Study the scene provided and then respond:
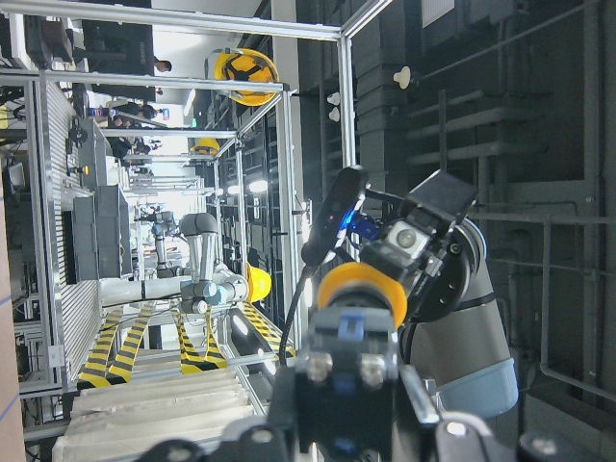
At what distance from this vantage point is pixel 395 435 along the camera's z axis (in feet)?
0.368

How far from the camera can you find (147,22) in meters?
1.178

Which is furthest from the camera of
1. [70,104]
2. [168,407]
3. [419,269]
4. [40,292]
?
[168,407]

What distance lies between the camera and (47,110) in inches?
62.96

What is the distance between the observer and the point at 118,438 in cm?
246.5

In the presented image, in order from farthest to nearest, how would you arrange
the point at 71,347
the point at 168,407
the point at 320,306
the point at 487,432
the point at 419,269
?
the point at 168,407 > the point at 71,347 > the point at 419,269 > the point at 320,306 > the point at 487,432

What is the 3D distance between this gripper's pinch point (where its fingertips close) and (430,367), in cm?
29.6

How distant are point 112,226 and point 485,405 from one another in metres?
1.717

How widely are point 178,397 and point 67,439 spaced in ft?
2.275

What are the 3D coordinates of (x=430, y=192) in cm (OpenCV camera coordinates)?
(6.4, -2.2, 23.7)

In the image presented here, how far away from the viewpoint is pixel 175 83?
1.701m

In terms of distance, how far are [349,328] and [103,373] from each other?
1.859 metres

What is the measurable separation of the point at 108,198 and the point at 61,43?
0.629 m

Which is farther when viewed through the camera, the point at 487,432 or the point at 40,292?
the point at 40,292

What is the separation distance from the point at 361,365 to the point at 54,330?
70.00 inches

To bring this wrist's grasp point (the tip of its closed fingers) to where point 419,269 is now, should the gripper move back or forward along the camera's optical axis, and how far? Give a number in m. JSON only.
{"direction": "forward", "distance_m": 0.065}

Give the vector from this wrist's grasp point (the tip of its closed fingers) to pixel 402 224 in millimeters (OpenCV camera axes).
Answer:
(33, -61, 61)

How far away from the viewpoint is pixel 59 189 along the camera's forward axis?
169.7cm

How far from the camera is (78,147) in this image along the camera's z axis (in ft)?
6.677

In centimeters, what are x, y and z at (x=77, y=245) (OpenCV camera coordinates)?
(-92.5, 5.2, 177.1)

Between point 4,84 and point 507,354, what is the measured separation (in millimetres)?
1789

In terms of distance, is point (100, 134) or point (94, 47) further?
point (100, 134)

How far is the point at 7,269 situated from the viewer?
1.054 m

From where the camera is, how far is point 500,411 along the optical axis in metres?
0.408

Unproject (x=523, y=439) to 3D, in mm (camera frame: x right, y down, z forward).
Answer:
(47, 46, 99)

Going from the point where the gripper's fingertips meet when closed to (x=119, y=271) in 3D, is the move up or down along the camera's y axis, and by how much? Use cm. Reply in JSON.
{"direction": "down", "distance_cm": 10.3}
